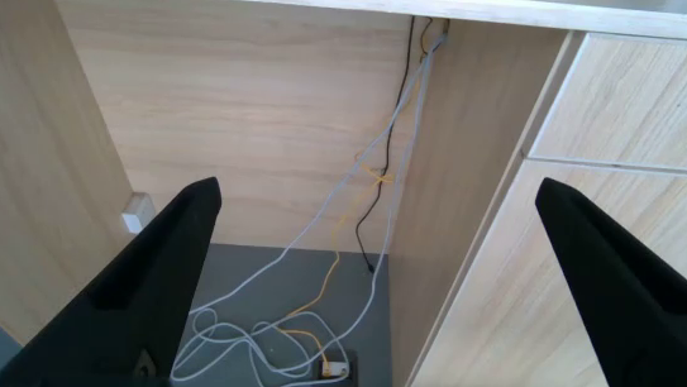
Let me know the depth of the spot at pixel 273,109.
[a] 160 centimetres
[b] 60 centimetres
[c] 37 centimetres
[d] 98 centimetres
[d] 98 centimetres

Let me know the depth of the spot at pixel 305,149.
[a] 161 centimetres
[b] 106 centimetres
[b] 106 centimetres

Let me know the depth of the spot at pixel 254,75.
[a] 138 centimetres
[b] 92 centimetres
[b] 92 centimetres

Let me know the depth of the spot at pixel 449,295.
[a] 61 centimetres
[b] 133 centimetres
[a] 61 centimetres

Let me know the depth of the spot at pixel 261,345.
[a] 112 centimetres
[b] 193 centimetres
[a] 112 centimetres

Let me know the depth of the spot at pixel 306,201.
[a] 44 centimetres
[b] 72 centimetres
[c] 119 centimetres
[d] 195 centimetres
[c] 119 centimetres

